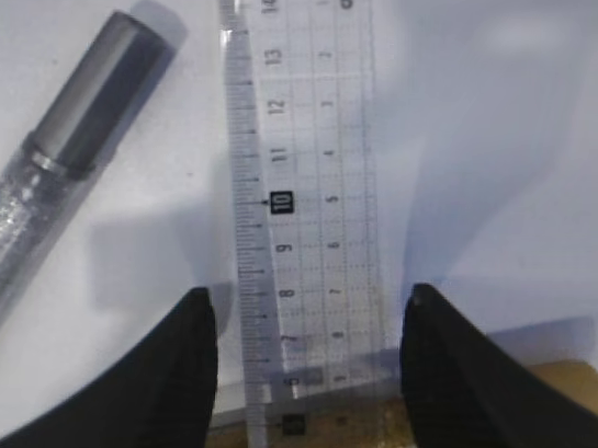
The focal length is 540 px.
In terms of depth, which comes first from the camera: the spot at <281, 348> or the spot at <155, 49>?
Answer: The spot at <155, 49>.
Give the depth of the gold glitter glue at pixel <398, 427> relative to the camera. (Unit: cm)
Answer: 12.7 cm.
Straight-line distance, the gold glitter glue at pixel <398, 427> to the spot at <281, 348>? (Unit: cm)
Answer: 3.2 cm.
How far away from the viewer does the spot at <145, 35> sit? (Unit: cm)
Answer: 10.2 cm.
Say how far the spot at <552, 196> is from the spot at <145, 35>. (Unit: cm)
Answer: 9.4 cm.
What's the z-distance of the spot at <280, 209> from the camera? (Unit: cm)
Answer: 12.2 cm.
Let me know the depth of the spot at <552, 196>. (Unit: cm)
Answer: 12.2 cm.
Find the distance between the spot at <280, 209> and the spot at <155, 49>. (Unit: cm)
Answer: 4.3 cm.
